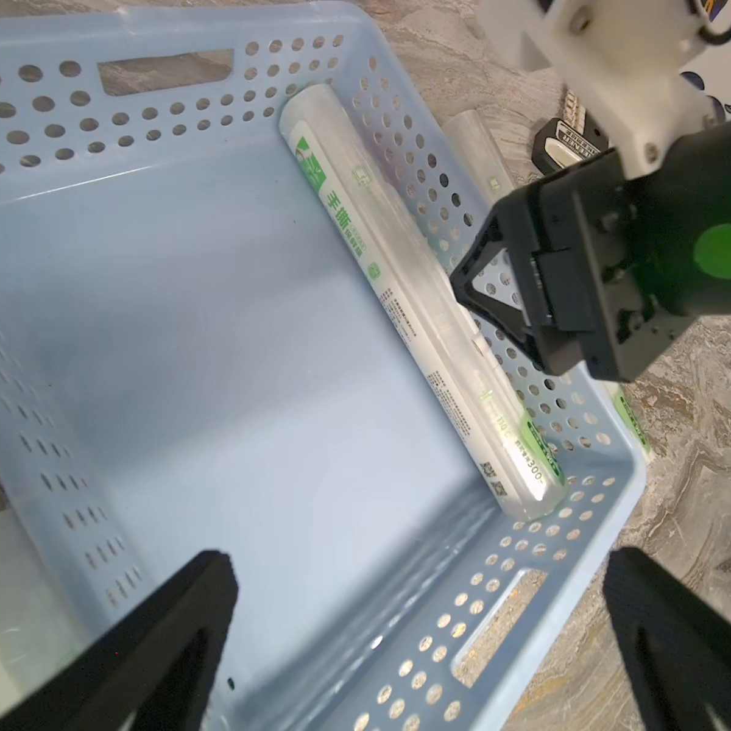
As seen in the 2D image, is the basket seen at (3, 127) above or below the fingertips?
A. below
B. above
B
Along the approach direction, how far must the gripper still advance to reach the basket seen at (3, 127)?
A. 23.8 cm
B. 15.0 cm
B
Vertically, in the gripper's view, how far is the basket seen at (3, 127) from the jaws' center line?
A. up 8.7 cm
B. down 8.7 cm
A
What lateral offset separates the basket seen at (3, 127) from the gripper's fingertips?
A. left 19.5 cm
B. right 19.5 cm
A
